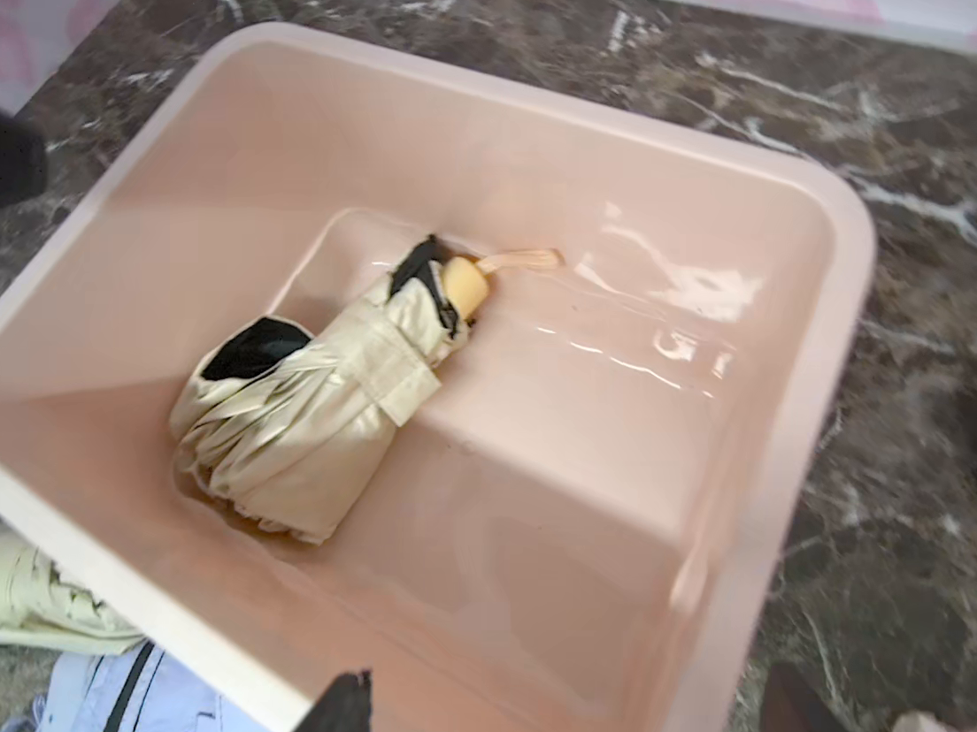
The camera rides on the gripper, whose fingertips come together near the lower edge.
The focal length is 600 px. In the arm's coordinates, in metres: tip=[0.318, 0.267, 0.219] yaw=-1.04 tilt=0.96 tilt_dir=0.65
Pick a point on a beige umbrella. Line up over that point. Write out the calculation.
Beige umbrella: pixel (293, 407)
Where the gripper would land: (616, 711)
Gap right in the picture ≈ -0.138 m
Gap up in the picture ≈ 0.113 m
Picture right, in the arm's axes = (cos(yaw), sin(yaw)) = (cos(-1.04), sin(-1.04)) = (0.506, -0.862)
Picture up, in the arm's axes = (-sin(yaw), cos(yaw)) = (0.862, 0.506)
Move = gap right * picture right + gap up * picture up = -0.138 * (0.506, -0.862) + 0.113 * (0.862, 0.506) = (0.028, 0.176) m
Goal = tip + move = (0.318, 0.267) + (0.028, 0.176) = (0.346, 0.443) m
Distance to move = sqrt(0.028^2 + 0.176^2) = 0.178 m
Lined up before the move (within 0.02 m)? 0.178 >= 0.02, so no
